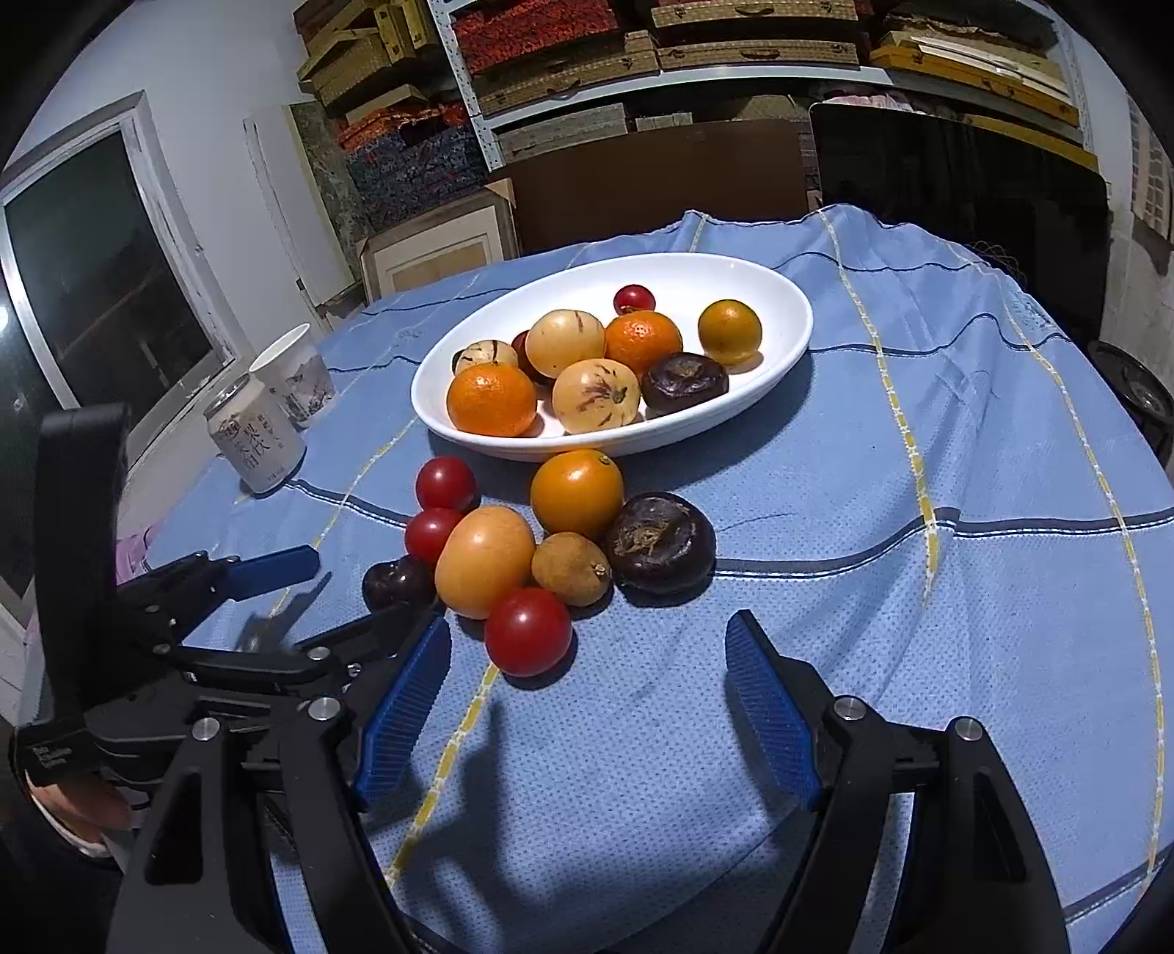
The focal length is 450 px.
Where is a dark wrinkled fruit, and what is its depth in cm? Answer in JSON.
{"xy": [661, 542], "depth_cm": 15.7}
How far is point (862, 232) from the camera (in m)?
0.371
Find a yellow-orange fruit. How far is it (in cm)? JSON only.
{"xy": [485, 562], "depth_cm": 15.5}
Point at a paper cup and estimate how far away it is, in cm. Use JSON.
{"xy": [294, 375], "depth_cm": 33.6}
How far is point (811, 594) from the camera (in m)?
0.146
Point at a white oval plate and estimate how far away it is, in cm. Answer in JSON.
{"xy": [778, 294], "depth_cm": 25.8}
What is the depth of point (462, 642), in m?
0.172
